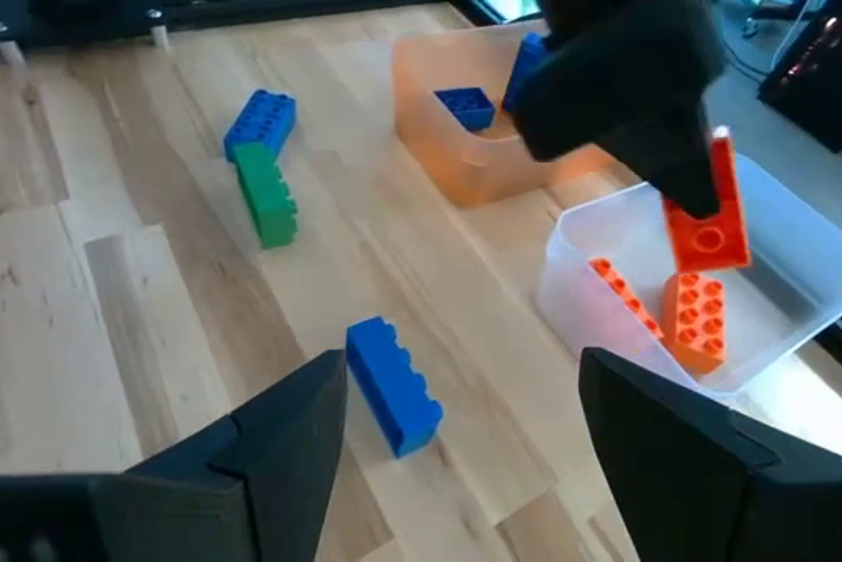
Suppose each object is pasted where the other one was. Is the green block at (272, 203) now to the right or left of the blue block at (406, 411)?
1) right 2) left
1)

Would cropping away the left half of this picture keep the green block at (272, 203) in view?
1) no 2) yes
1)

